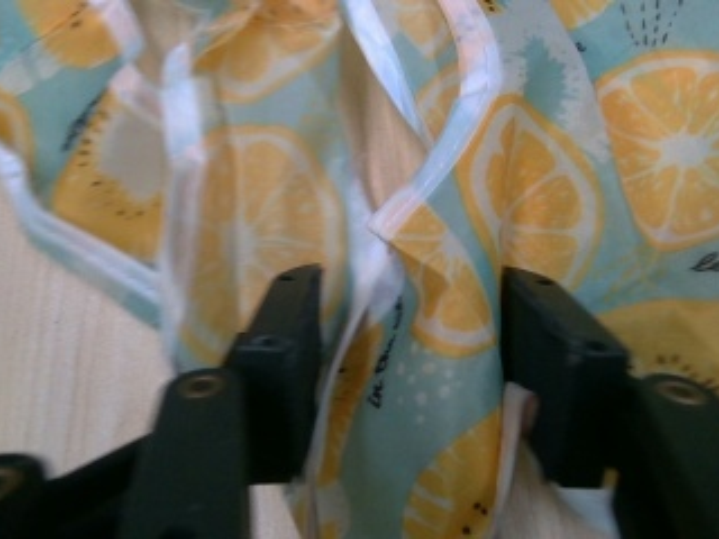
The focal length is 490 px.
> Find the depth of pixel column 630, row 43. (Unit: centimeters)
12.4 cm
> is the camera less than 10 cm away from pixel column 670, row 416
yes
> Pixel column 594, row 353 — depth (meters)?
0.069 m
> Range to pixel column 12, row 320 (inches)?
4.5 in
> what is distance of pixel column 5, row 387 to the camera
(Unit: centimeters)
10.8 cm
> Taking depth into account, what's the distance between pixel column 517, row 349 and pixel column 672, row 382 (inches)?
1.0 in
